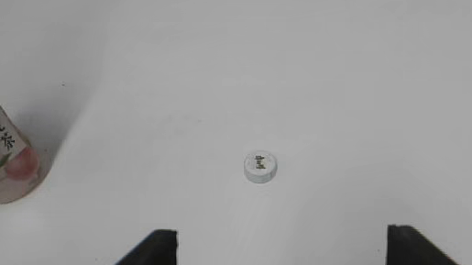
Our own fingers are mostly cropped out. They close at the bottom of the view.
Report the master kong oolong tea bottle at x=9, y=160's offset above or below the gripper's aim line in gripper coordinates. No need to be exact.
7 centimetres down

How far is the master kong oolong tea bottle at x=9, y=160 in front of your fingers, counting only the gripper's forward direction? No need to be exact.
24 centimetres

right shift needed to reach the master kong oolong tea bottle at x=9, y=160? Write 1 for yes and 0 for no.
0

